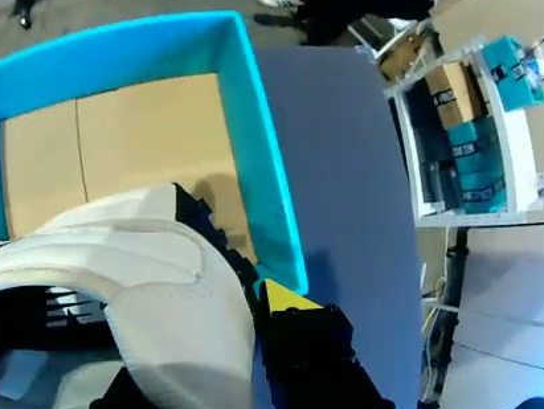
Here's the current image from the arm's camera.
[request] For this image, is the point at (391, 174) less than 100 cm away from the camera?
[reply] Yes.
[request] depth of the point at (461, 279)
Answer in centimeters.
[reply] Around 155.5 cm.
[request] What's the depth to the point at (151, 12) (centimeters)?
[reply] Around 105.0 cm.
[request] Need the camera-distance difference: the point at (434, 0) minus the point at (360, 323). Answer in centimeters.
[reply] Around 48.6 cm.
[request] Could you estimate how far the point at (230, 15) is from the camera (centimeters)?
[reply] Around 24.2 cm.
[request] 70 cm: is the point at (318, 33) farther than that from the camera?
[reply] Yes.
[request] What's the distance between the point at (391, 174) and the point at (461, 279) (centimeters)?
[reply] Around 164.8 cm.
